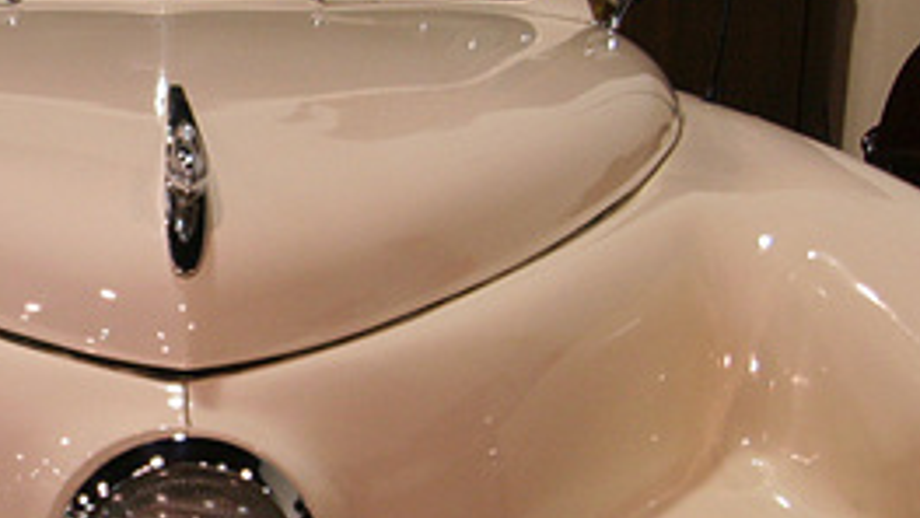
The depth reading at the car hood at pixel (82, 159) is 7.6 ft.
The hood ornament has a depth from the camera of 7.2 ft.
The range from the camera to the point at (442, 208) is 7.5 ft.
